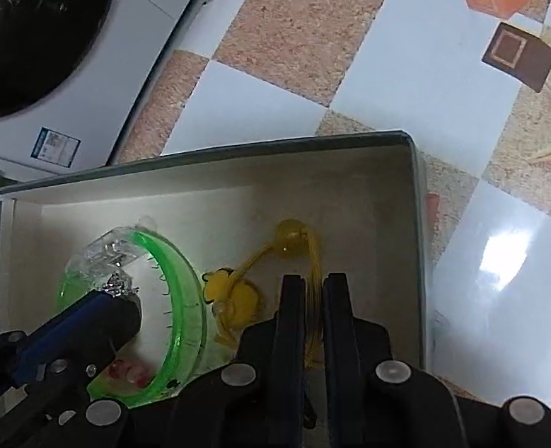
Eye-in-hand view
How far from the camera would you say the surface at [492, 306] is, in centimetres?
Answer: About 13.0cm from the camera.
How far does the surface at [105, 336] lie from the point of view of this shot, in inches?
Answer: It's 6.2in away.
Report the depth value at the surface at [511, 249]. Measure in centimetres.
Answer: Close to 12.9cm.
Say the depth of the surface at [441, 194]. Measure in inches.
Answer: It's about 5.5in away.
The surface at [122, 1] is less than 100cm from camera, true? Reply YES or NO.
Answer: YES
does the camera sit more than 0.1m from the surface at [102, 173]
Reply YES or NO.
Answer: YES
